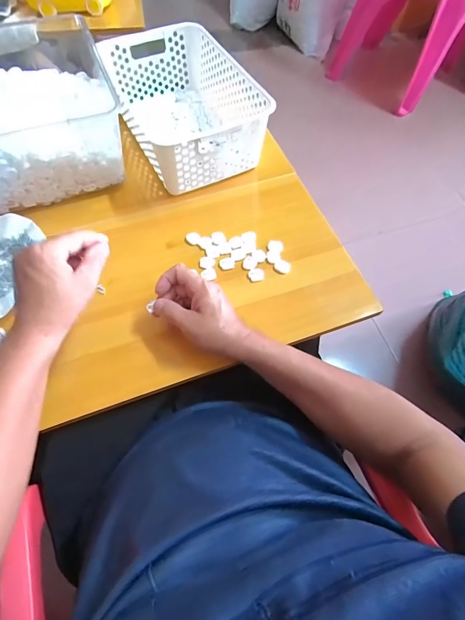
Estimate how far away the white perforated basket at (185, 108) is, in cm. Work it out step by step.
Edges: (167, 25), (223, 181)
Physical size ≈ 29.1 cm
Apparent size = √((223 − 167)² + (181 − 25)²) = 166 px
Focal length ≈ 340 px
Distance = focal length × physical size / apparent size = 340 × 29.1 / 166 = 59.6 cm
